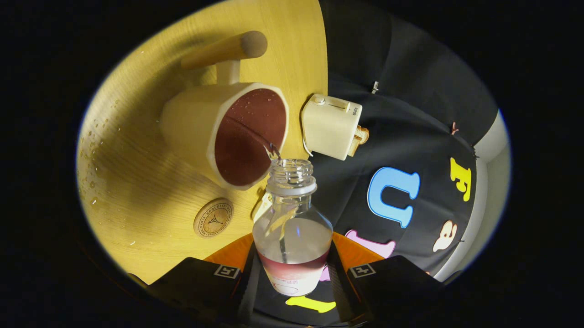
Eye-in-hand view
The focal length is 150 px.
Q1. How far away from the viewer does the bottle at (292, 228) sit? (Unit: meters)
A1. The bottle at (292, 228) sits about 0.092 m away.

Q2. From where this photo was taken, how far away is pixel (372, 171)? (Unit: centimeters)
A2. Approximately 64.7 cm.

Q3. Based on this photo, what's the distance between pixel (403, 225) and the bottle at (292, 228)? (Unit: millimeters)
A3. Roughly 723 mm.

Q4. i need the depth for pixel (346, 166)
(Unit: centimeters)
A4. Roughly 67.3 cm from the viewpoint.

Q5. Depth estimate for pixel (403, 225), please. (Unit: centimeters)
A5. Roughly 52.9 cm.

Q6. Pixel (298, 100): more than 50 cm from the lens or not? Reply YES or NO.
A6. NO

